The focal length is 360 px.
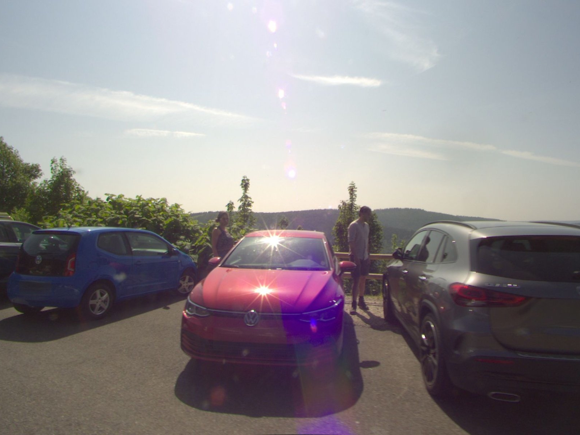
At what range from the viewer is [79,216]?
12147 mm

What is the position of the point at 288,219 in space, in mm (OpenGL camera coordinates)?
(-90, -97, -15758)

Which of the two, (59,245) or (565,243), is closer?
(565,243)

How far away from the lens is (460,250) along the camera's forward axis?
10.5 ft

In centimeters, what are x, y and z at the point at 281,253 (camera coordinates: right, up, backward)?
(-16, -66, -665)

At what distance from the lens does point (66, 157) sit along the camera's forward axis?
766 inches

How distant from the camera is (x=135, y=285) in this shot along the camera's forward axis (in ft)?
21.4

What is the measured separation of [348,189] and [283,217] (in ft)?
11.5

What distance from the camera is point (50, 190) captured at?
61.0 feet

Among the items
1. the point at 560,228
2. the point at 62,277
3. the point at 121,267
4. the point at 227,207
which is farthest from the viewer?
the point at 227,207

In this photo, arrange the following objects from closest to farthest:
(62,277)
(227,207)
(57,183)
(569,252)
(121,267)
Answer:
(569,252), (62,277), (121,267), (227,207), (57,183)

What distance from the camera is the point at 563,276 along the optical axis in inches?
104

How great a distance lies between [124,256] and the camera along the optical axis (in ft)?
20.9

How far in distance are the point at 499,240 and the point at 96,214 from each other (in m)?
11.7

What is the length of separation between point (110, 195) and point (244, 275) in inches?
375

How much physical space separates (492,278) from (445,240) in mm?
1089

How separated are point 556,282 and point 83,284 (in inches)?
236

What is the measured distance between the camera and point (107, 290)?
5966 mm

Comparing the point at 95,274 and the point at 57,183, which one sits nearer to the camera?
the point at 95,274

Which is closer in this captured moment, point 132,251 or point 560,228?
point 560,228

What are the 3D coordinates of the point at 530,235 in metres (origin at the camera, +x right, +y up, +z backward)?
(1.94, -0.14, -2.83)

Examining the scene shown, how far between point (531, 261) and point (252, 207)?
1382 centimetres

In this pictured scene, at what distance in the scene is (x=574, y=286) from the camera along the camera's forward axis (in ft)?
8.28
